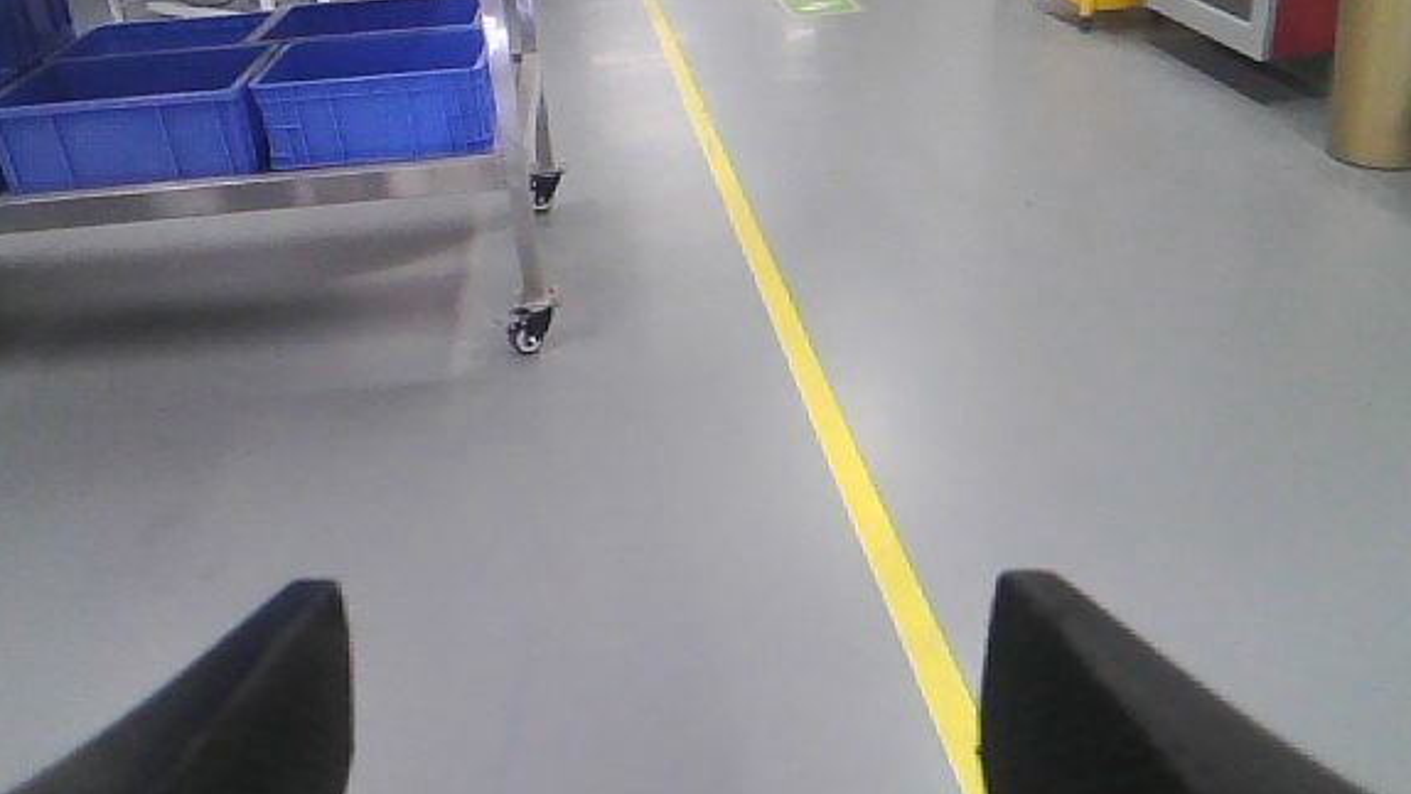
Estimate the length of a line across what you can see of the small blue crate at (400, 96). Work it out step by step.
Physical size ≈ 39.7 cm
Edges: (261, 110), (491, 87)
Apparent size = √((491 − 261)² + (110 − 87)²) = 231 px
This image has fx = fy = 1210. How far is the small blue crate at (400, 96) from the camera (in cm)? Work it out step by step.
Distance = focal length × physical size / apparent size = 1210 × 39.7 / 231 = 208.0 cm
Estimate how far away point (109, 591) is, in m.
1.73
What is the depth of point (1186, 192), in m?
2.72
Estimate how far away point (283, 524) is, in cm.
184.0
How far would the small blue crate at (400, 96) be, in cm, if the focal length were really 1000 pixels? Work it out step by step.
Distance = focal length × physical size / apparent size = 1000 × 39.7 / 231 = 171.9 cm
